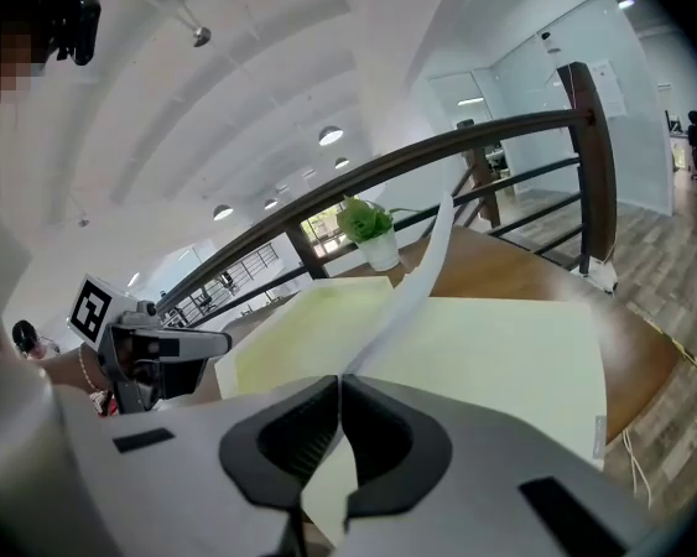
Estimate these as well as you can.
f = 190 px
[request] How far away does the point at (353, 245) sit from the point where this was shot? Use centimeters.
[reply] ~66.9 cm
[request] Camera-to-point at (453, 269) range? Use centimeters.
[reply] ~34.4 cm
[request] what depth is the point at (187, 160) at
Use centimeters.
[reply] ~273.6 cm
